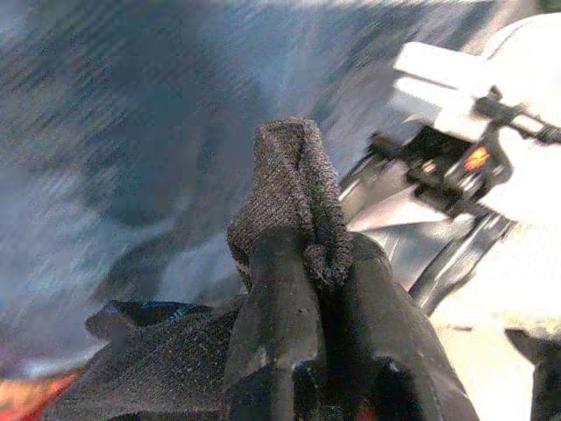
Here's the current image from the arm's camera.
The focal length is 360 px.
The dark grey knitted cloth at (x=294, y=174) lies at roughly 3.8 inches from the camera.
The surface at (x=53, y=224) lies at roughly 9.2 inches from the camera.
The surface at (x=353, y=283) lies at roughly 2.7 inches from the camera.
